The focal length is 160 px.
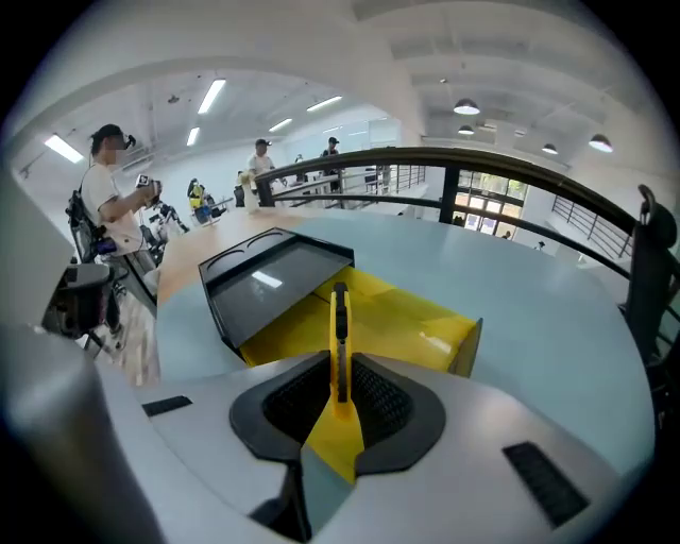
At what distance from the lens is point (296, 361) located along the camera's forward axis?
89mm

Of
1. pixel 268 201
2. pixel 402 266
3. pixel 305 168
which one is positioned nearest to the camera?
pixel 402 266

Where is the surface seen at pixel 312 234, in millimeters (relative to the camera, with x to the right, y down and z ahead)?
(-88, -127, 524)

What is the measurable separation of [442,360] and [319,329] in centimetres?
16.1

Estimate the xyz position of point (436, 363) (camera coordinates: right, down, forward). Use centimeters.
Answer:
(11.1, 10.4, 15.3)

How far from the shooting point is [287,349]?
19.3 cm

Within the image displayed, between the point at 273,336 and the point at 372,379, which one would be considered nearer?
the point at 372,379

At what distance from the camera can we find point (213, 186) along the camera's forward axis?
3.93 meters

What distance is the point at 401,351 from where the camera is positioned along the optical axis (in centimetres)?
17.5

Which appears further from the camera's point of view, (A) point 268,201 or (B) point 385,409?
(A) point 268,201

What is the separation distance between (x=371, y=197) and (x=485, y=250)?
0.62m

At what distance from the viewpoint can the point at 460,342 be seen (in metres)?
0.16

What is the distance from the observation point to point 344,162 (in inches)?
29.77

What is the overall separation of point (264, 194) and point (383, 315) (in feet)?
4.88

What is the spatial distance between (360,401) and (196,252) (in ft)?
2.76

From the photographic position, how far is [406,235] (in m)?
0.44

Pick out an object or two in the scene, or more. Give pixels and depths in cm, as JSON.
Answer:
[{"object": "black sleeve", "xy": [265, 277], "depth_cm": 23.4}, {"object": "yellow utility knife", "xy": [338, 336], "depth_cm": 10.8}]

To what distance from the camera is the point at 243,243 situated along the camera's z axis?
32.4cm
